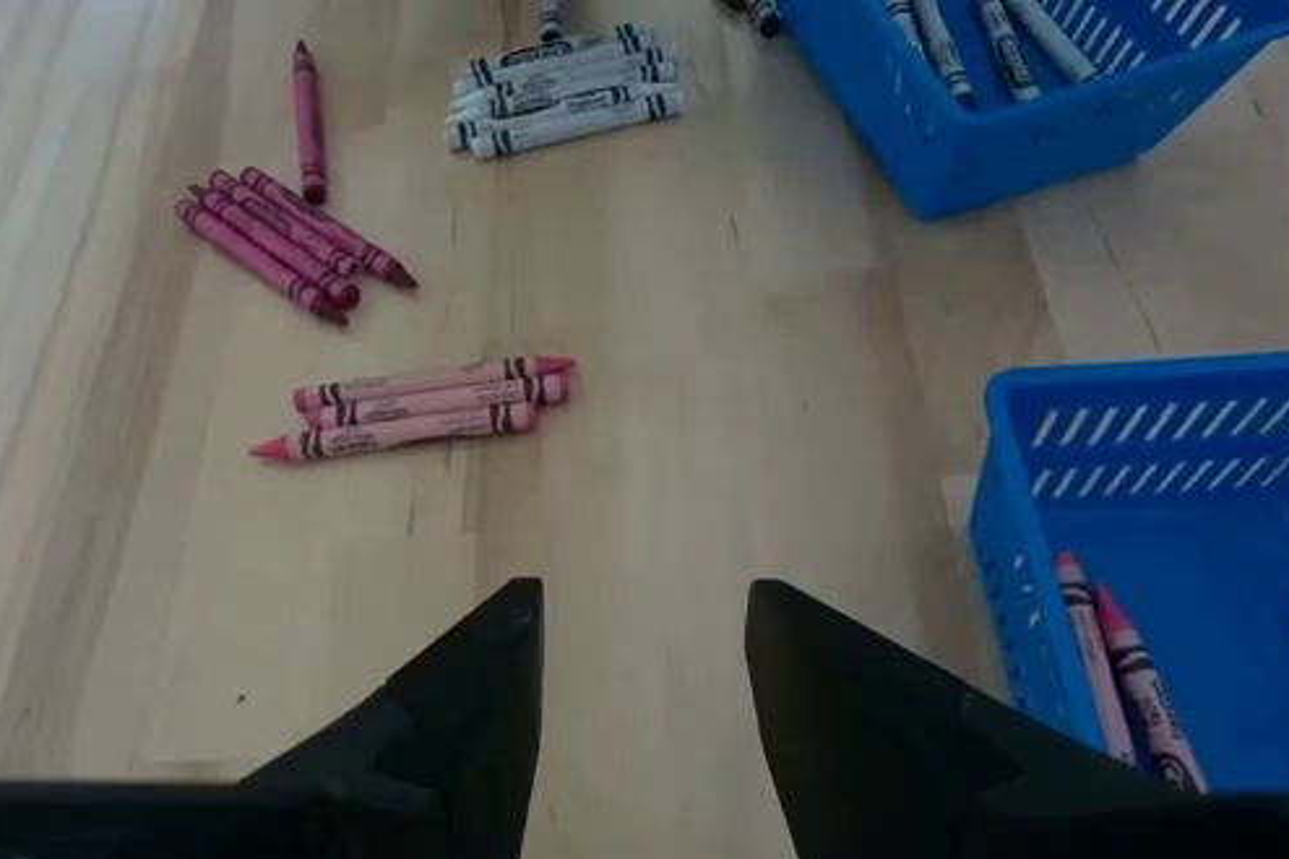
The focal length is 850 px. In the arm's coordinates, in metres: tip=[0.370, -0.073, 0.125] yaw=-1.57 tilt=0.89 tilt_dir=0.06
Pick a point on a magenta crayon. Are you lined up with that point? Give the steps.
Magenta crayon: at (1170, 743)
Spot straight below the gripper: (654, 799)
Offset right in the picture ~ 0.127 m
Offset up in the picture ~ 0.009 m
Picture right, in the arm's axes = (cos(yaw), sin(yaw)) = (cos(-1.57), sin(-1.57)) = (0.001, -1.000)
Picture up, in the arm's axes = (-sin(yaw), cos(yaw)) = (1.000, 0.001)
Move = offset right * picture right + offset up * picture up = 0.127 * (0.001, -1.000) + 0.009 * (1.000, 0.001) = (0.009, -0.127) m
New position = tip + move = (0.370, -0.073) + (0.009, -0.127) = (0.379, -0.200) m
Length of the move = sqrt(0.009**2 + (-0.127)**2) = 0.127 m
Lined up (within 0.02 m)? 0.127 >= 0.02, so no
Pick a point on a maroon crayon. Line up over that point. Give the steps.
Maroon crayon: at (209, 225)
Spot straight below the gripper: (654, 799)
Offset right in the picture ~ -0.155 m
Offset up in the picture ~ 0.201 m
Picture right, in the arm's axes = (cos(yaw), sin(yaw)) = (cos(-1.57), sin(-1.57)) = (0.001, -1.000)
Picture up, in the arm's axes = (-sin(yaw), cos(yaw)) = (1.000, 0.001)
Move = offset right * picture right + offset up * picture up = -0.155 * (0.001, -1.000) + 0.201 * (1.000, 0.001) = (0.201, 0.155) m
New position = tip + move = (0.370, -0.073) + (0.201, 0.155) = (0.571, 0.082) m
Length of the move = sqrt(0.201**2 + 0.155**2) = 0.254 m
Lined up before the move (within 0.02 m)? 0.254 >= 0.02, so no
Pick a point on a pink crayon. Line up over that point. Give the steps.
Pink crayon: at (324, 443)
Spot straight below the gripper: (654, 799)
Offset right in the picture ~ -0.098 m
Offset up in the picture ~ 0.106 m
Picture right, in the arm's axes = (cos(yaw), sin(yaw)) = (cos(-1.57), sin(-1.57)) = (0.001, -1.000)
Picture up, in the arm's axes = (-sin(yaw), cos(yaw)) = (1.000, 0.001)
Move = offset right * picture right + offset up * picture up = -0.098 * (0.001, -1.000) + 0.106 * (1.000, 0.001) = (0.106, 0.098) m
New position = tip + move = (0.370, -0.073) + (0.106, 0.098) = (0.476, 0.025) m
Length of the move = sqrt(0.106**2 + 0.098**2) = 0.144 m
Lined up before the move (within 0.02 m)? 0.144 >= 0.02, so no
